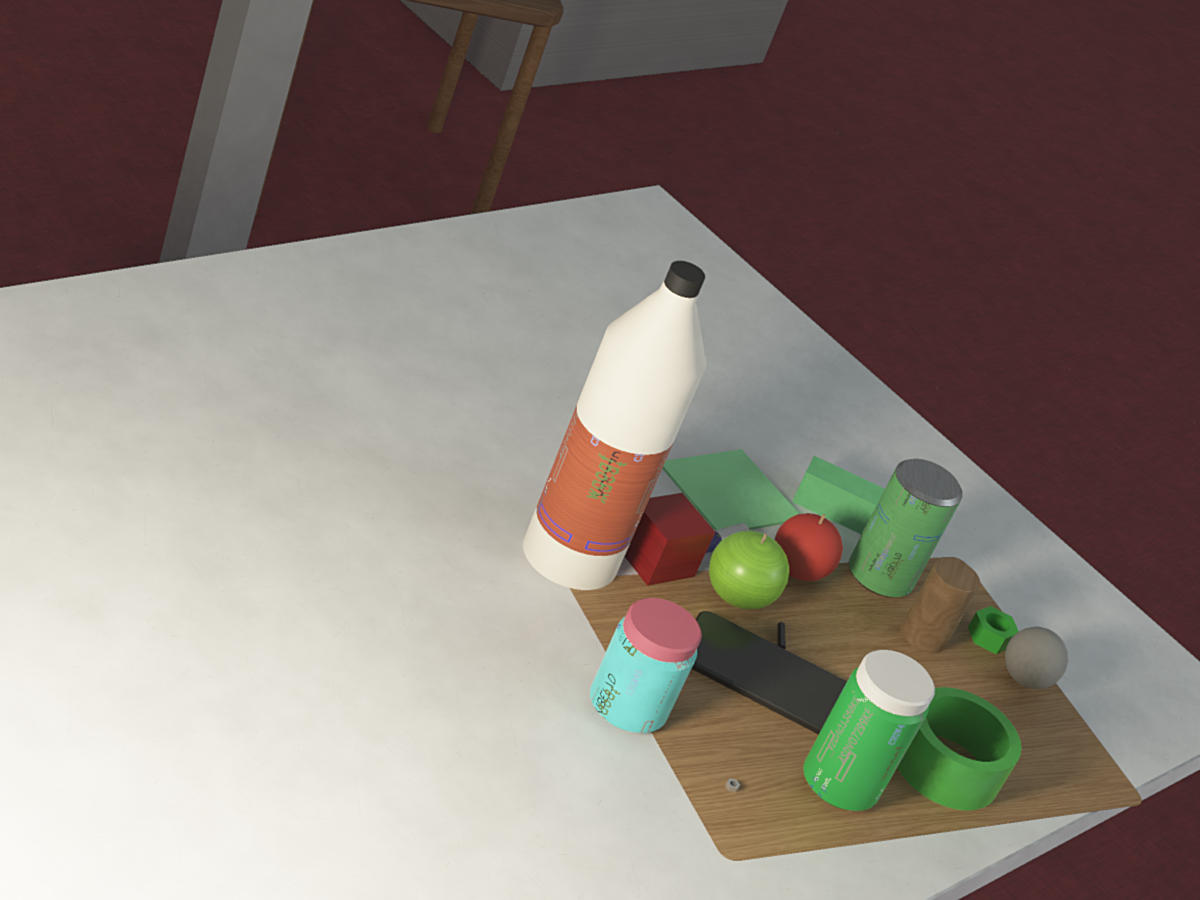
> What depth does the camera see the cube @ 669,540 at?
Around 1.88 m.
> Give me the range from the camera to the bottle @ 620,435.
Around 1.78 m.
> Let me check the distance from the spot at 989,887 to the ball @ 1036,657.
It's about 0.97 m.
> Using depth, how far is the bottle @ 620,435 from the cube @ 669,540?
About 0.14 m, straight-line.
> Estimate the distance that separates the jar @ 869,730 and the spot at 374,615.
That's roughly 0.41 m.
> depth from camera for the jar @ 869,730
Close to 1.70 m.
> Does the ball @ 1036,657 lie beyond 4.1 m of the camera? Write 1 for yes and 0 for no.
0
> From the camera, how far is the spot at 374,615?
About 1.76 m from the camera.
